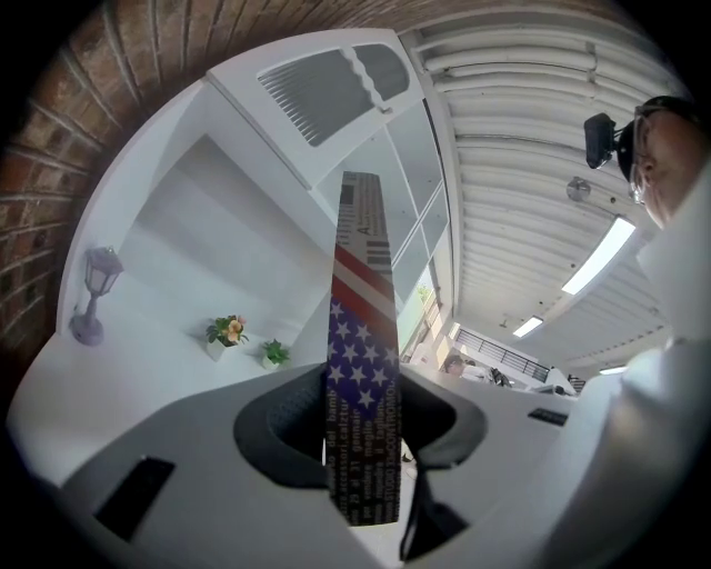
Q1. Guess how far the spot at (424, 353) is from the lens.
A1. 245.1 centimeters

Q2. How far is the spot at (358, 230) from me, looking through this camera?
A2. 11.9 centimeters

Q3. From where the camera stands, is the spot at (462, 259) or the spot at (262, 178) closer?
A3. the spot at (262, 178)

